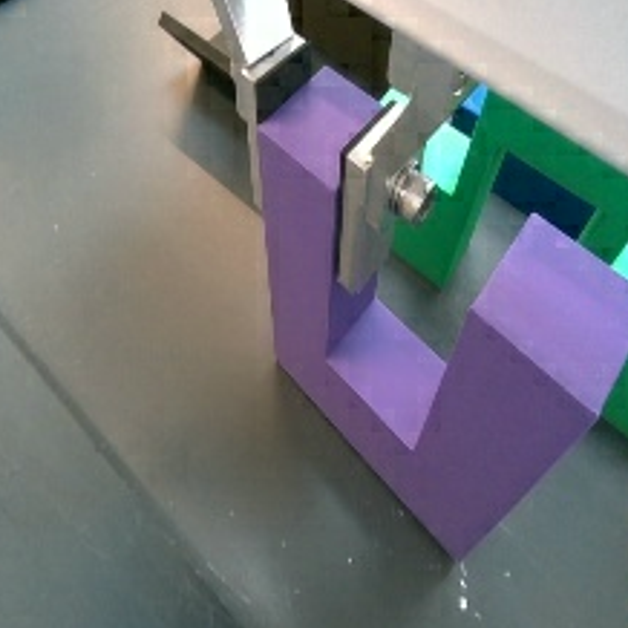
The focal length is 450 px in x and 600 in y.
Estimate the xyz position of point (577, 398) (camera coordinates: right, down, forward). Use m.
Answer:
(0.055, 0.013, 0.095)

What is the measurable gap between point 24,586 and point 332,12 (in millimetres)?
268

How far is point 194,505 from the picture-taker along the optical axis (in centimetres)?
18.1

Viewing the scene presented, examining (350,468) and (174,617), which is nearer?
(174,617)

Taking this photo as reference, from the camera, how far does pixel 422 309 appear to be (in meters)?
0.226

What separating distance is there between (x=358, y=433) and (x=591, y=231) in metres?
0.104

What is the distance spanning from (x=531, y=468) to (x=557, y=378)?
28 millimetres

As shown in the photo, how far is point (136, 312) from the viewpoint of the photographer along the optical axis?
0.713ft

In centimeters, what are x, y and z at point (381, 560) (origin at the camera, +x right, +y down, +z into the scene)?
(2.7, 7.3, 17.7)

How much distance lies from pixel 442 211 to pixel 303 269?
0.279 feet

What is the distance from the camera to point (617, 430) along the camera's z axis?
0.673ft

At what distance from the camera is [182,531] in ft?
0.582

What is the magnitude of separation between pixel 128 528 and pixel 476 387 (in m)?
0.125

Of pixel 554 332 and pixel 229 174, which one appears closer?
pixel 554 332

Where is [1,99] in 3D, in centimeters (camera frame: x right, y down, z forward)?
(-19.9, -10.3, 27.6)

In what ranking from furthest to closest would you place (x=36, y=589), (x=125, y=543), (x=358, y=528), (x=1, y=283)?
1. (x=1, y=283)
2. (x=358, y=528)
3. (x=125, y=543)
4. (x=36, y=589)

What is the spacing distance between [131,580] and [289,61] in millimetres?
134

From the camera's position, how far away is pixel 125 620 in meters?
0.135

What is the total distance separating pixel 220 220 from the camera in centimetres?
24.4

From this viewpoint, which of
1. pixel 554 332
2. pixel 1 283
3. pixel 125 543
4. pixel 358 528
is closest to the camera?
pixel 554 332

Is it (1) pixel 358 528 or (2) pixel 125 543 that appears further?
(1) pixel 358 528

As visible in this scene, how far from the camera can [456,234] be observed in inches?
8.15

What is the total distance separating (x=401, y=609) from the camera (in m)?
0.170
